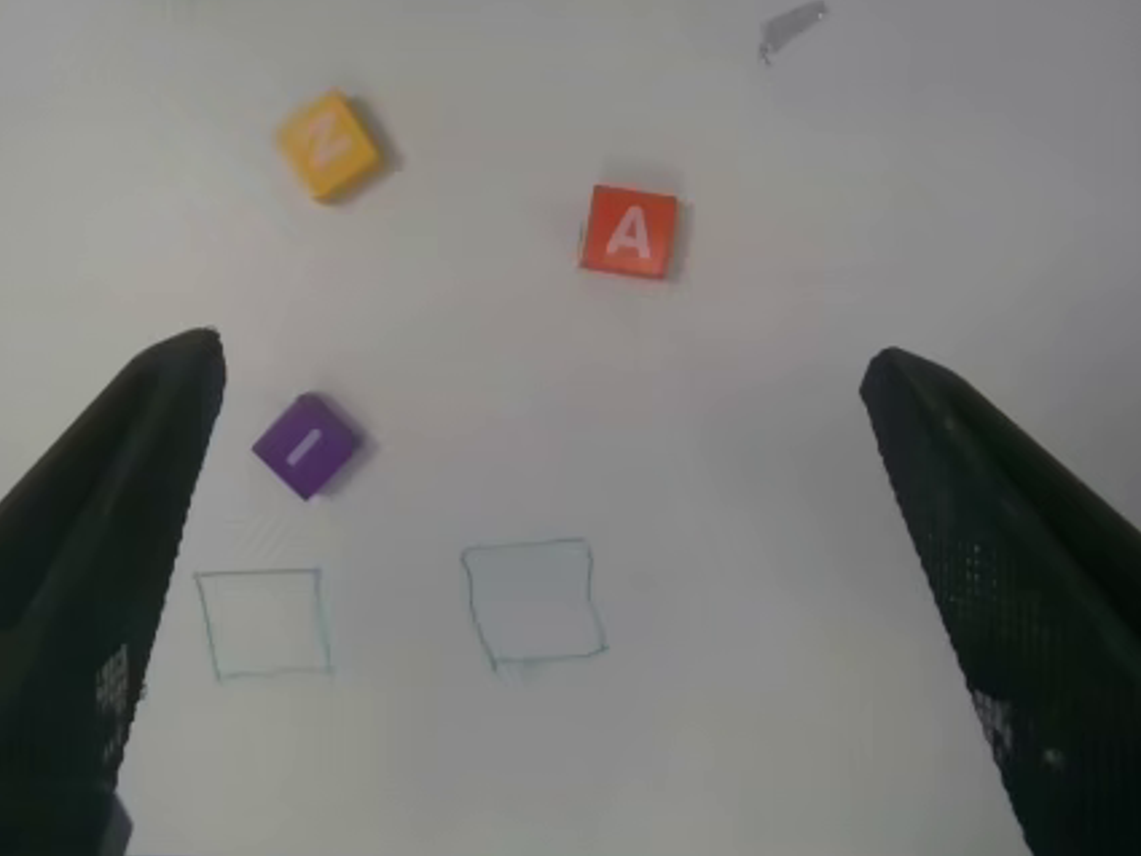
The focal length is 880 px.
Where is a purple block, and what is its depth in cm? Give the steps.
Position in the image: (310, 441)
Endpoints: (279, 474), (338, 416)
Size in the image = √((338 - 279)² + (474 - 416)²) = 83 px
Physical size ≈ 3.2 cm
Depth = focal length × physical size / size in the image = 880 × 3.2 / 83 = 33.9 cm
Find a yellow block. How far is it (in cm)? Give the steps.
Position in the image: (328, 146)
Endpoints: (303, 111), (351, 182)
Size in the image = √((351 - 303)² + (182 - 111)²) = 86 px
Physical size ≈ 3.1 cm
Depth = focal length × physical size / size in the image = 880 × 3.1 / 86 = 31.7 cm
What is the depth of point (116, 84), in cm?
34.0
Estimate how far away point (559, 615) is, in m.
0.34
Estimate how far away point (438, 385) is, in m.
0.34
